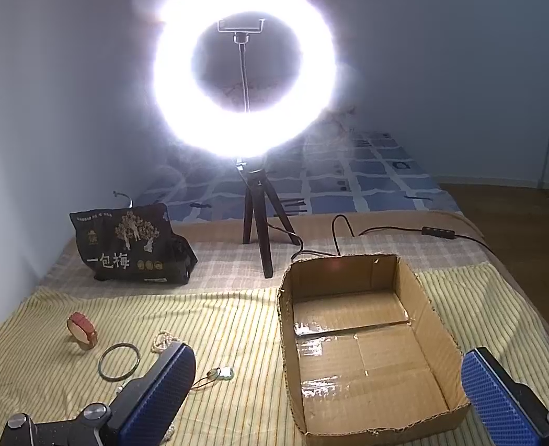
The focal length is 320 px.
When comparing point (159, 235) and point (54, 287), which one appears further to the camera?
point (54, 287)

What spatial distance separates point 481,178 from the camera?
1715 mm

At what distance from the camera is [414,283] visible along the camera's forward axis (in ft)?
1.26

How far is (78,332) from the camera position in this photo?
41.0 cm

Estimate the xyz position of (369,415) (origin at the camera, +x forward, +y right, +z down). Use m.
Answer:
(0.278, 0.093, 0.199)

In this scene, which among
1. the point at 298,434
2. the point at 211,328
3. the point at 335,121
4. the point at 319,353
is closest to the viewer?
the point at 298,434

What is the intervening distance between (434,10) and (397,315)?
5.657ft

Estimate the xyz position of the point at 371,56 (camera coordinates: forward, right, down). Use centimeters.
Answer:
(151.2, 48.3, -90.8)

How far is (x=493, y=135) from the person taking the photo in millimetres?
1576

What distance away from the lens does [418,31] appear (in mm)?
1396

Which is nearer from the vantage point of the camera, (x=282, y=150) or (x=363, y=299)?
(x=363, y=299)

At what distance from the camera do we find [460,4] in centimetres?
126.0

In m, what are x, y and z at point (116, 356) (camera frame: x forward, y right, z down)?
(0.400, -0.238, 0.185)

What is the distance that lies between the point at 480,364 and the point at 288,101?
0.45 meters

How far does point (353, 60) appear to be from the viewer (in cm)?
153.7

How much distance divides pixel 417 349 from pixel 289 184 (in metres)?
0.71

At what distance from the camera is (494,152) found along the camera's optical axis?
1.62 metres

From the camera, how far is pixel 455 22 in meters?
1.32

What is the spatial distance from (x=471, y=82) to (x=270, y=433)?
192.9cm

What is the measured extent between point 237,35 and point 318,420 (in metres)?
0.51

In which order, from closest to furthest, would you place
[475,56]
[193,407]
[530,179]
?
[193,407] < [475,56] < [530,179]

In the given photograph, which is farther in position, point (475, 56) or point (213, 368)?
point (475, 56)

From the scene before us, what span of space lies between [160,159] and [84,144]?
477 mm
